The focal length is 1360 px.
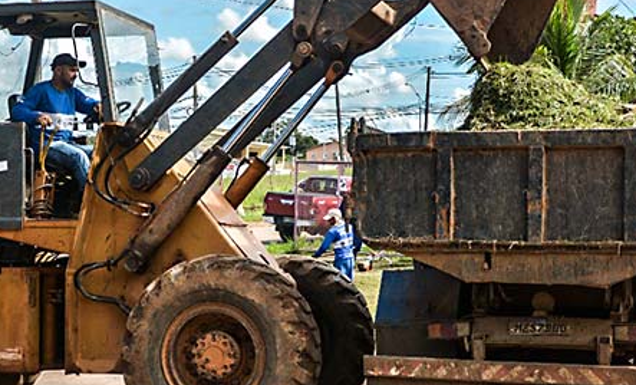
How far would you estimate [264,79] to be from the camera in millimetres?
9174

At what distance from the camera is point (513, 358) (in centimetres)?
845

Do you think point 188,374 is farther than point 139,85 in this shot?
No

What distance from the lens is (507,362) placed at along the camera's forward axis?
26.5 ft

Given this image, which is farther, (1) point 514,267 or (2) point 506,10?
(2) point 506,10

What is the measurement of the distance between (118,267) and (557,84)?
3.24 meters

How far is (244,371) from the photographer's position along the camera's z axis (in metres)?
8.71

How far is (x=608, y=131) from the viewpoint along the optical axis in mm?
7795

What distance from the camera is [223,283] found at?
8.65m

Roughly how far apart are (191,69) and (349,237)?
10.2 metres

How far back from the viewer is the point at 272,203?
122ft

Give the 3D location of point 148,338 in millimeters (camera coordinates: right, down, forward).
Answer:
(-1086, 934, 8715)

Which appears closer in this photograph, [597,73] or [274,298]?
[274,298]

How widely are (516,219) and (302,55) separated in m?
2.00

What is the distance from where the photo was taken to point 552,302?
8.32 m

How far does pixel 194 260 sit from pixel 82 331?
1.17 metres

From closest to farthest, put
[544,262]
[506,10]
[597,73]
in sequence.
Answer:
[544,262] → [506,10] → [597,73]

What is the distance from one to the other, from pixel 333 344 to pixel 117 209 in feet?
6.13

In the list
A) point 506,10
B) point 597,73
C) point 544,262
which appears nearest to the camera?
point 544,262

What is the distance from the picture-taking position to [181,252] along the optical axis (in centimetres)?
937

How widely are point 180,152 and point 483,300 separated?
7.83 feet

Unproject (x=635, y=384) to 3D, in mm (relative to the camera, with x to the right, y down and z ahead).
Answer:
(1801, 1089, 7779)

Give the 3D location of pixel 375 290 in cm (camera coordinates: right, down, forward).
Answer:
(95, 163, 2257)
